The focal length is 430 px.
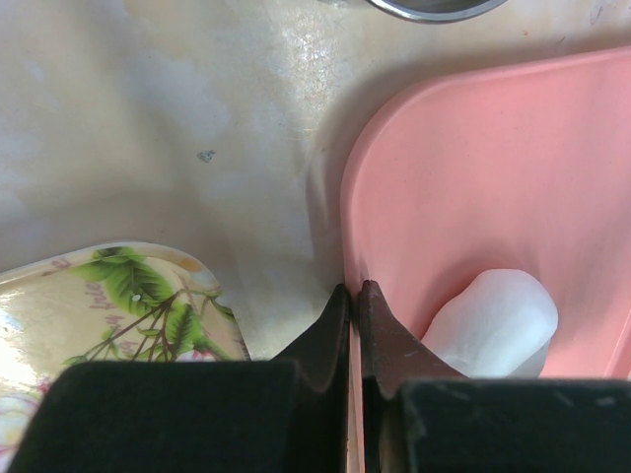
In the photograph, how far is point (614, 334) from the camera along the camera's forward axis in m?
0.273

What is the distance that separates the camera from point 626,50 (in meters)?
0.148

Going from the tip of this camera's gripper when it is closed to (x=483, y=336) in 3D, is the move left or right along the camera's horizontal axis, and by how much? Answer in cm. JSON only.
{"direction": "right", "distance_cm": 4.8}

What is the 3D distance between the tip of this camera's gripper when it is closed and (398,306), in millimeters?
24

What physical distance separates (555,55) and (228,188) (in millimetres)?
123

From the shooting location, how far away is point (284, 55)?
108mm

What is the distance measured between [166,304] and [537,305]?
13.6 centimetres

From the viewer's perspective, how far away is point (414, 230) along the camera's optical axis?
5.88 inches

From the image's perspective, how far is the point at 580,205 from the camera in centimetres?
18.6

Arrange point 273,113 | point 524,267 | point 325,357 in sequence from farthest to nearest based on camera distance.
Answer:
1. point 524,267
2. point 273,113
3. point 325,357

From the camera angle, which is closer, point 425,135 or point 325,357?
point 325,357

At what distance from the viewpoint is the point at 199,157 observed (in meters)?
0.111

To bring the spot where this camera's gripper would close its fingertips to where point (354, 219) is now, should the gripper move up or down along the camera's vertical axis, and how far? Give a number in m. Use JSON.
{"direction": "up", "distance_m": 0.025}

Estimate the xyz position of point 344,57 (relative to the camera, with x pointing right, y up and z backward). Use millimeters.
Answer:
(8, 48, -114)

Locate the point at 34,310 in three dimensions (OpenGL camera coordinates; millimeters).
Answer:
(-67, -18, -109)

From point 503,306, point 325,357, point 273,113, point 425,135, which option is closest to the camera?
point 325,357

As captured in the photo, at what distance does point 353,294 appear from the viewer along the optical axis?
0.138m

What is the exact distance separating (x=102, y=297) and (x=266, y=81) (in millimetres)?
69

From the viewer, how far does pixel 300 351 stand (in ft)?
0.290

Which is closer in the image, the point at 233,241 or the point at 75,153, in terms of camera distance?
the point at 75,153

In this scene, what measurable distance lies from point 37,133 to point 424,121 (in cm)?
10.0

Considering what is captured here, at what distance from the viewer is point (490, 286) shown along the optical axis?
0.535ft

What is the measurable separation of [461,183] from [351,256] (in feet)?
0.162

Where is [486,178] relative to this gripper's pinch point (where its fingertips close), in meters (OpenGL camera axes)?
(0.049, 0.041, -0.005)

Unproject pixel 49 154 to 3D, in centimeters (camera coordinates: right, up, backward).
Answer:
(-5.7, 1.8, -9.8)

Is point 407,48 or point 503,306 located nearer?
point 407,48

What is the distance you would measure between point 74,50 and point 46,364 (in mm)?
78
